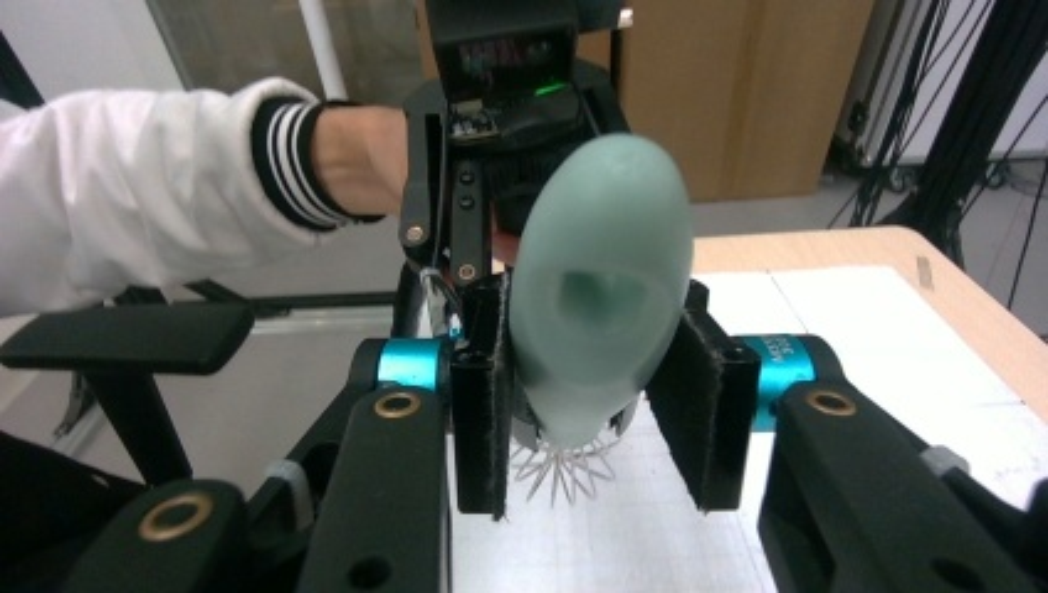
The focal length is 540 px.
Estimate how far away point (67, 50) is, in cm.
182.8
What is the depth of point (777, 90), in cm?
178.4
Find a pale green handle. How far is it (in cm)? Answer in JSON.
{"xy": [601, 273], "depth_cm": 7.1}
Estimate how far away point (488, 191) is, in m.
0.190
